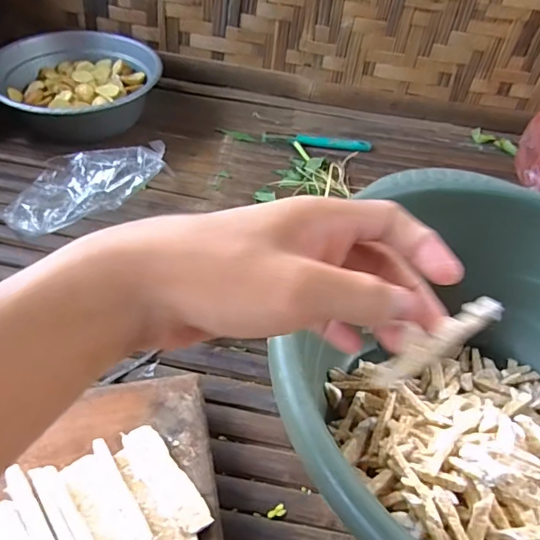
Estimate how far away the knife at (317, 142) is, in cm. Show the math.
Edges: (263, 135), (372, 148)
True size parallel to the image plane ~ 17.5 cm
Size in pixels = sqrt((372 - 263)**2 + (148 - 135)**2) = 110 px
Focal length ~ 460 px
Depth = focal length * true size / size in pixels = 460 * 17.5 / 110 = 73.2 cm
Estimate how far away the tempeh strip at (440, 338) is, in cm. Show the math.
Edges: (374, 384), (497, 301)
True size parallel to the image plane ~ 6.7 cm
Size in pixels = sqrt((497 - 374)**2 + (384 - 301)**2) = 148 px
Depth = focal length * true size / size in pixels = 460 * 6.7 / 148 = 20.8 cm
